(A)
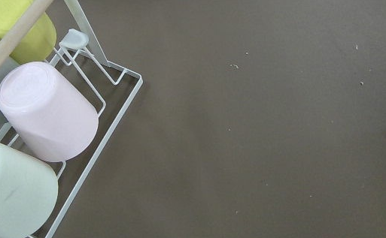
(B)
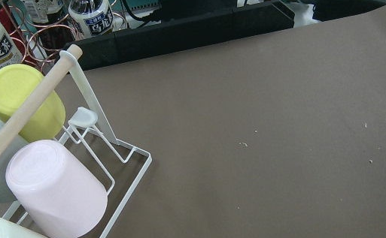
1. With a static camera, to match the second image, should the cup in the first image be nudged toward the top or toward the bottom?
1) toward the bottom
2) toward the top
1)
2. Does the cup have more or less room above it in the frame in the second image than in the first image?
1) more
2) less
1)
